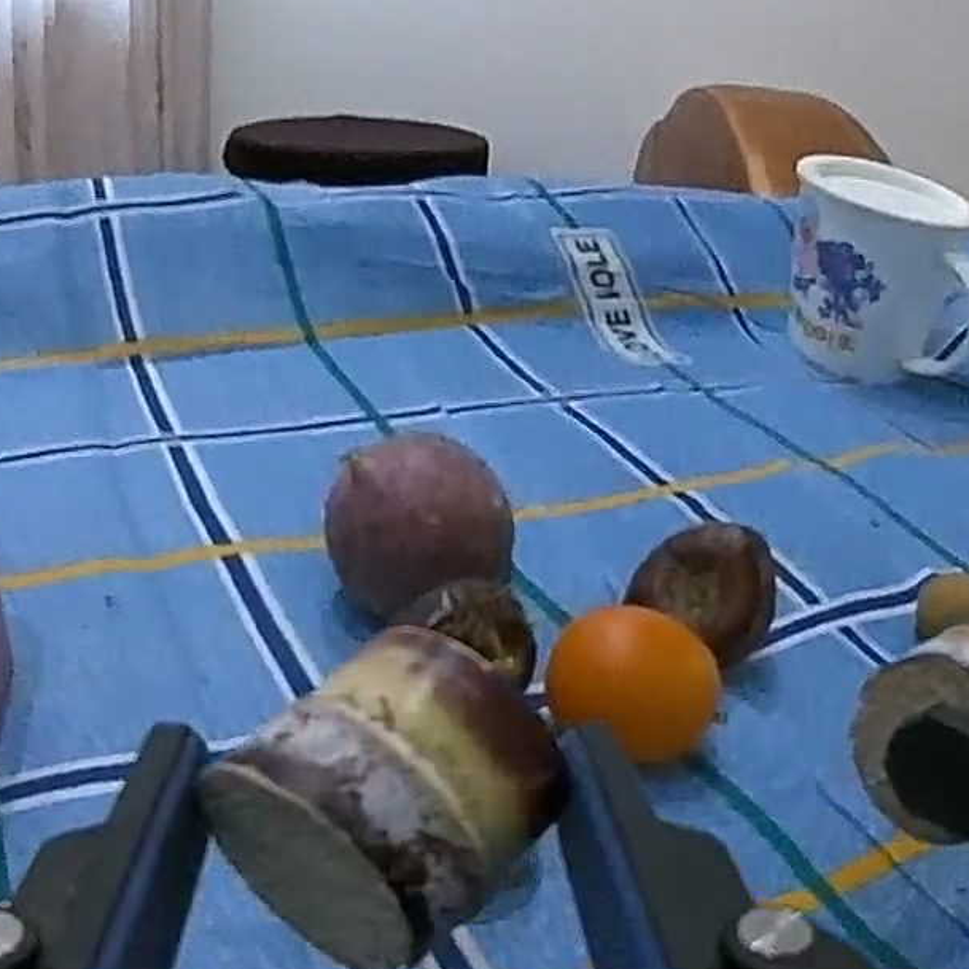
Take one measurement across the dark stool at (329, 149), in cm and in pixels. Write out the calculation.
True size ≈ 57.7 cm
Edge pixels: (226, 144), (487, 158)
Size in the image = sqrt((487 - 226)^2 + (158 - 144)^2) = 261 px
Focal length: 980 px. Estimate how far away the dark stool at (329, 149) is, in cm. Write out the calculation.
Distance = focal length * true size / size in the image = 980 * 57.7 / 261 = 216.7 cm
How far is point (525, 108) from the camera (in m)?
2.402
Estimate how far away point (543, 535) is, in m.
0.300
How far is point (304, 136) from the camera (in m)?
2.116
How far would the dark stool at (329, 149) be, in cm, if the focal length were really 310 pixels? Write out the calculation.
Distance = focal length * true size / size in the image = 310 * 57.7 / 261 = 68.5 cm
